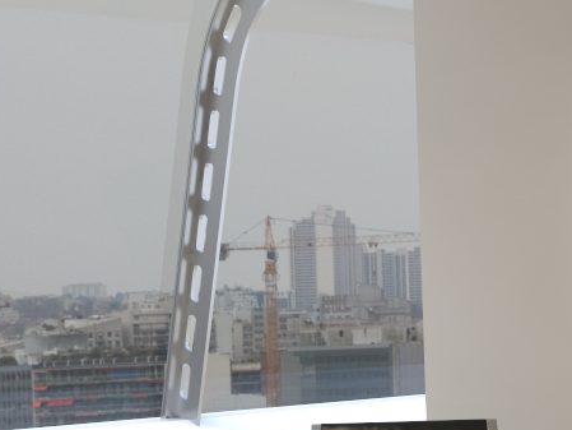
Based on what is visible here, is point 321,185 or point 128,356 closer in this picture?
point 128,356

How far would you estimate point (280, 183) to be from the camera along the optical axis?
686 centimetres

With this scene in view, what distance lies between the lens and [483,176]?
13.5ft

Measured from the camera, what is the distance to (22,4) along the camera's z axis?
5764mm

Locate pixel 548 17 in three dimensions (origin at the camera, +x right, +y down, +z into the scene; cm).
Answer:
(92, -69, 397)

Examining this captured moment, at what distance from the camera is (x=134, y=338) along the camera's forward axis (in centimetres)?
652

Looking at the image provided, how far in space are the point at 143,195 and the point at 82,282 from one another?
0.59 m

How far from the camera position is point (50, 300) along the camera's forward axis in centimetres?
620

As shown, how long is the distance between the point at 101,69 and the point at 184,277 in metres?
1.29

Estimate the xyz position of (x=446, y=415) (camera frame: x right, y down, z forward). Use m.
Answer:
(0.60, 0.75, 4.18)

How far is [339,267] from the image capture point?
7.23 meters

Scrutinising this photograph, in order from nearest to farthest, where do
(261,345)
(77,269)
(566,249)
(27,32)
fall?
1. (566,249)
2. (27,32)
3. (77,269)
4. (261,345)

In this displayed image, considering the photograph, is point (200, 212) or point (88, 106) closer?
point (88, 106)

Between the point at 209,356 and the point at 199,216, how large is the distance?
0.90 metres

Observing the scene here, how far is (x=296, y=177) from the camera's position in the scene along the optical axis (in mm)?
6914

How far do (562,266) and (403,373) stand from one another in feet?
12.9

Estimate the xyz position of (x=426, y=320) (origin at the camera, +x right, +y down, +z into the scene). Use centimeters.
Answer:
(53, 40, 426)

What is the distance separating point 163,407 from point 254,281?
93 centimetres

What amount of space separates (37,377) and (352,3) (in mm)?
2771

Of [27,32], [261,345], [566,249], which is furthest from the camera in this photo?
[261,345]

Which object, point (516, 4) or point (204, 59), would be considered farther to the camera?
point (204, 59)

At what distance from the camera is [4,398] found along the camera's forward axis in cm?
616

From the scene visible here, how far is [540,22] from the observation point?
3991 millimetres
